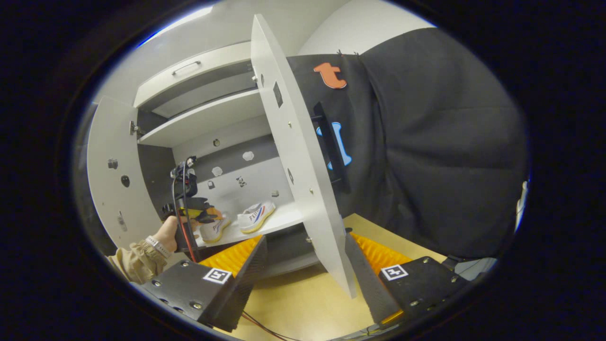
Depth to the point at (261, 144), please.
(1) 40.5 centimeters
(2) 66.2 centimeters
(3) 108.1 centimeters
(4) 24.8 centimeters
2
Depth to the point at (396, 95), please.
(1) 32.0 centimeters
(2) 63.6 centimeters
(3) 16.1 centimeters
2
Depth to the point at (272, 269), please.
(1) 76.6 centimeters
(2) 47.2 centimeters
2
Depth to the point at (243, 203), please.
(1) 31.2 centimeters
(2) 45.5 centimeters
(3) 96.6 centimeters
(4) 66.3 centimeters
4
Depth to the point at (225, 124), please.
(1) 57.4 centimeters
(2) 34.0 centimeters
1
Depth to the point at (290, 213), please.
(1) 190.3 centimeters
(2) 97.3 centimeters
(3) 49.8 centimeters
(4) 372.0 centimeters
3
